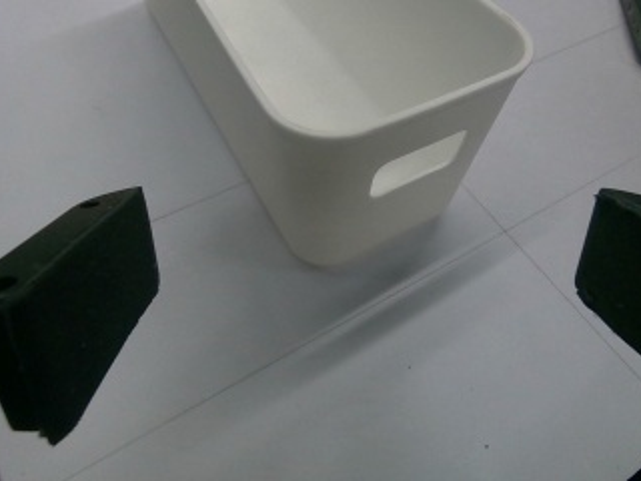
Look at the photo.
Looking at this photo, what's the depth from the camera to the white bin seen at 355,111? 26 cm
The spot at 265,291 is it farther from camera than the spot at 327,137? yes
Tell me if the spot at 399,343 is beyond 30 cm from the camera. no
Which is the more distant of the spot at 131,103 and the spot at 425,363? the spot at 131,103
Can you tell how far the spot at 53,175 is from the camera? 24 cm
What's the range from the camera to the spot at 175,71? 28 cm
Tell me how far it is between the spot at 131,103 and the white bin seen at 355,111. 13 cm
